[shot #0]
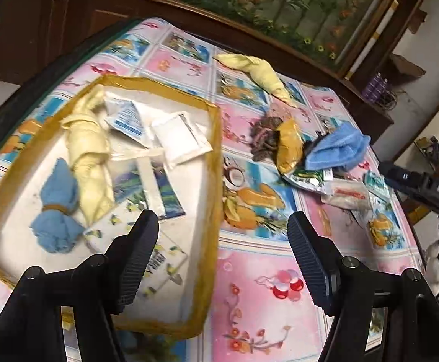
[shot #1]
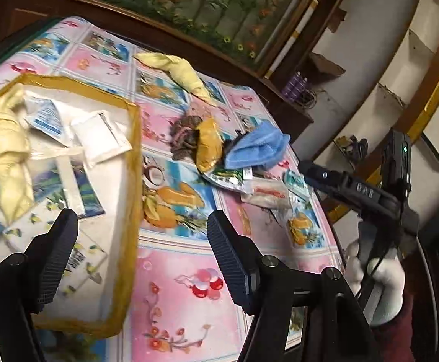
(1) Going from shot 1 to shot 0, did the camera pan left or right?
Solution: Left.
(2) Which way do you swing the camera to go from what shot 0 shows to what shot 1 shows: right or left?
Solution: Right.
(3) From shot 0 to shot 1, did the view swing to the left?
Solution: No.
